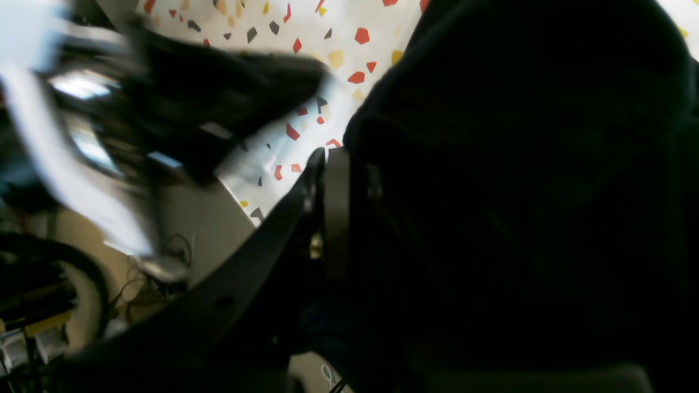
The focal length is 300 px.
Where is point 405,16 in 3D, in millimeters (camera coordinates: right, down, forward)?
(31, -102, 168)

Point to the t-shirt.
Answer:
(519, 190)

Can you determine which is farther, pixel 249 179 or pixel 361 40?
pixel 249 179

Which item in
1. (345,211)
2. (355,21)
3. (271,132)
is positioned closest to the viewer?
(345,211)

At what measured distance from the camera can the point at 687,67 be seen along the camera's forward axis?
0.110 m

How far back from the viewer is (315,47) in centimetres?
20.3

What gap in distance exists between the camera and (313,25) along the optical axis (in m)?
0.201

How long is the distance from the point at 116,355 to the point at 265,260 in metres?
0.031

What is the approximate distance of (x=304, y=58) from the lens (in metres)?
0.208

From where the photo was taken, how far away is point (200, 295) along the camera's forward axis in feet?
0.197

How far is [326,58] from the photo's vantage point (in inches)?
7.88

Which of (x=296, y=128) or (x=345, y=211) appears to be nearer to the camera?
(x=345, y=211)

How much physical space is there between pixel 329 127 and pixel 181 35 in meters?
0.189

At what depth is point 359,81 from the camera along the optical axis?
190 mm

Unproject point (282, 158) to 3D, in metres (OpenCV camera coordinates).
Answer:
(-0.053, -0.031, 0.235)

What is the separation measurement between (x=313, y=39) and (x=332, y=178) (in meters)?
0.147

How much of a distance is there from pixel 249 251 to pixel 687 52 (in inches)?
6.73

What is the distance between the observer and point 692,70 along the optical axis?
10.9cm
